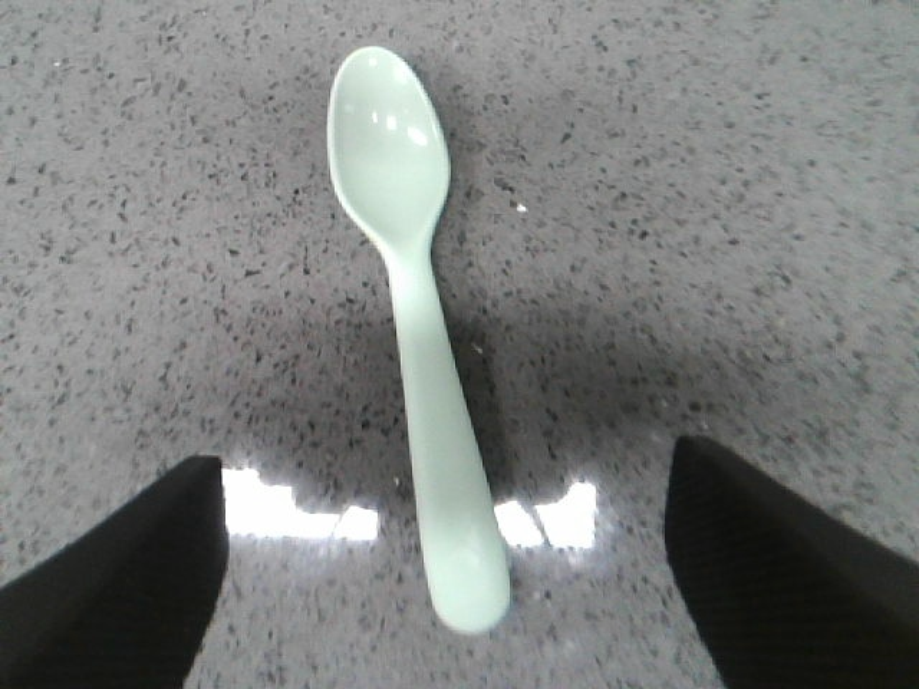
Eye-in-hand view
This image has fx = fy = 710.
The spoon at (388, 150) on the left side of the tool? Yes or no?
Yes.
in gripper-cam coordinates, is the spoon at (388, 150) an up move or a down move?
Up.
